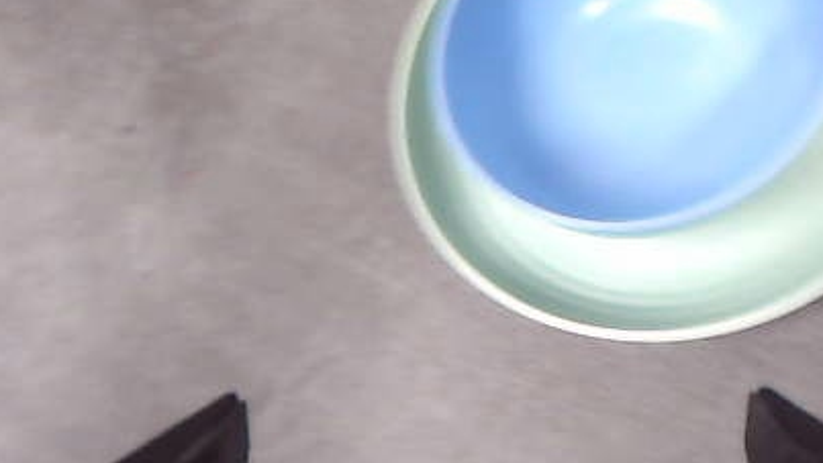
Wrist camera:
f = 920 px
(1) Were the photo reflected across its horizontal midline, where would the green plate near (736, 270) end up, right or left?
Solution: right
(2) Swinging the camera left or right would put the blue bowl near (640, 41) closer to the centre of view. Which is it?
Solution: right
